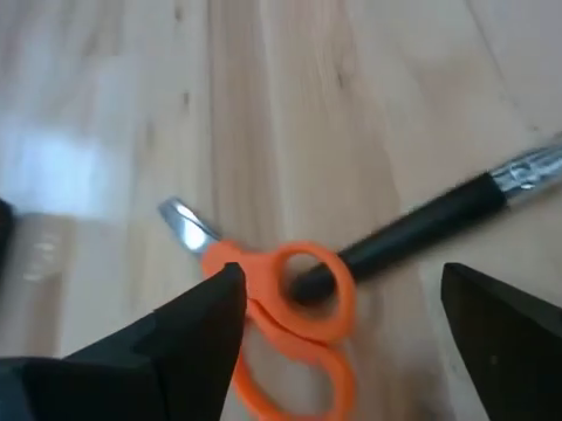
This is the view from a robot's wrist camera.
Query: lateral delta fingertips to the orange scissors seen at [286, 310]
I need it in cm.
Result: Left 2.0 cm.
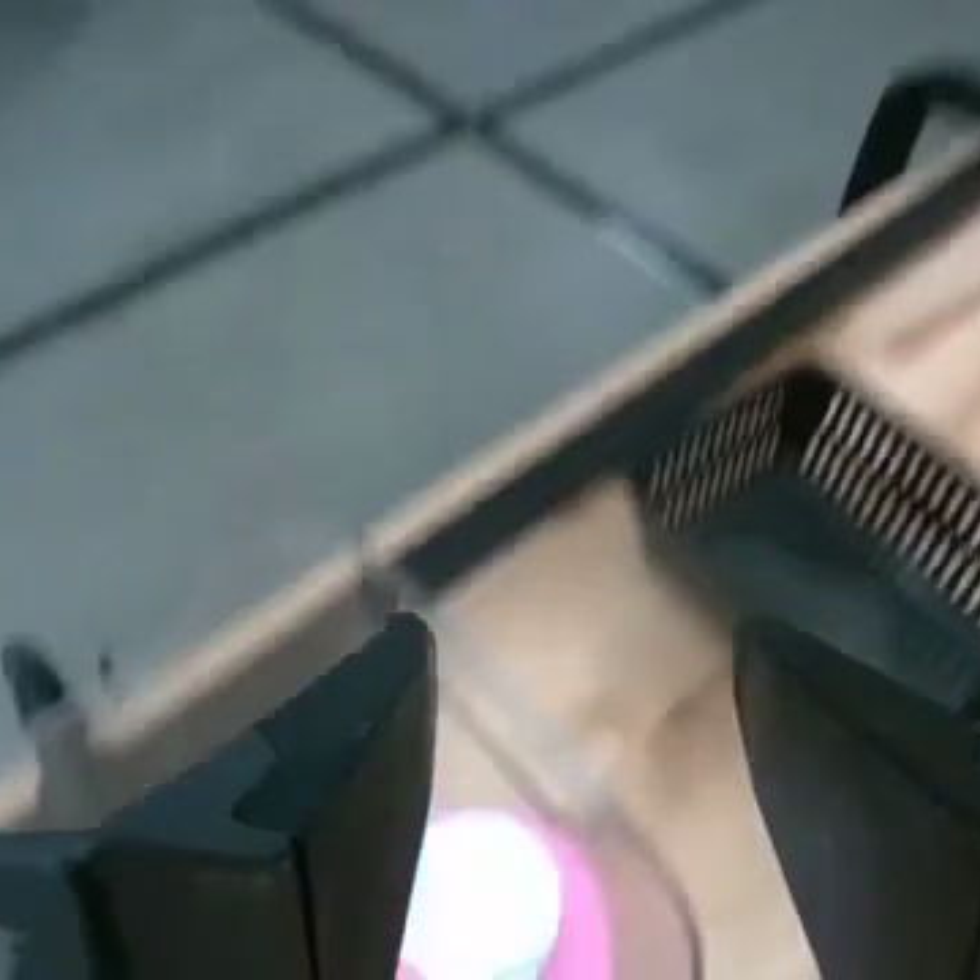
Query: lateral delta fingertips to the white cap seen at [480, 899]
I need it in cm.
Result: Left 2.3 cm.
